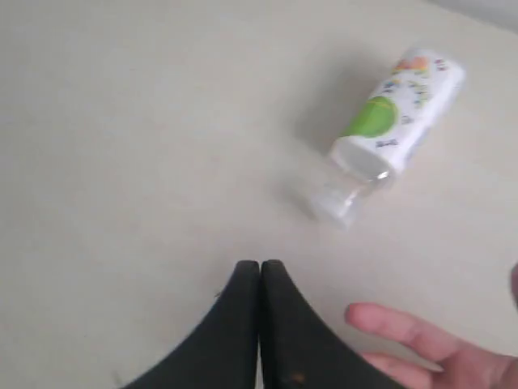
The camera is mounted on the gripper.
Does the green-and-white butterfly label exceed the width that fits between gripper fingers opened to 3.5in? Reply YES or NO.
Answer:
NO
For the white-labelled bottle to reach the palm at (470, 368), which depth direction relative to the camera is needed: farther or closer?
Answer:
closer
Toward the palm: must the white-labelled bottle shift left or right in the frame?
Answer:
right
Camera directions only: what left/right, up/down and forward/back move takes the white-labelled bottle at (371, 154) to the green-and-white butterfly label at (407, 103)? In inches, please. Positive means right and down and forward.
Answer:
+1.3, -1.7, +0.5
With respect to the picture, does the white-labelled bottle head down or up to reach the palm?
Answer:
down
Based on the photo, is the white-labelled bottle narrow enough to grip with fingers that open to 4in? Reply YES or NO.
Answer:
YES
